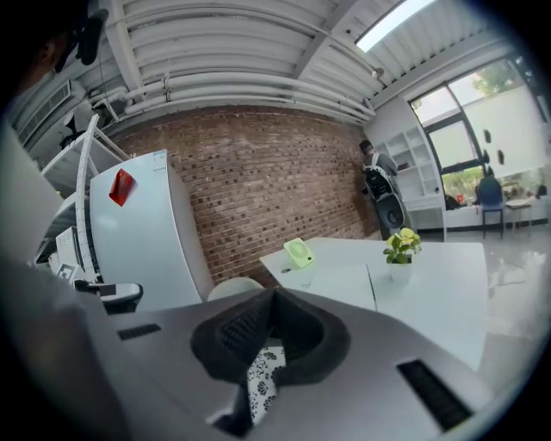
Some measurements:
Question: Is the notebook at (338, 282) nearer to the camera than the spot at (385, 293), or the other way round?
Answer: the spot at (385, 293)

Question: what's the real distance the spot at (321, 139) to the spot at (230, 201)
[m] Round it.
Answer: approx 1.58 m

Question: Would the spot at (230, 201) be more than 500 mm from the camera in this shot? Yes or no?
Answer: Yes

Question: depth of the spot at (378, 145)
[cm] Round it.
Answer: The depth is 206 cm.

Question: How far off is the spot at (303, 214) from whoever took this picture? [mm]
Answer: 1453 mm from the camera.

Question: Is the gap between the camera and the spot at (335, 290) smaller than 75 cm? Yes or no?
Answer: Yes

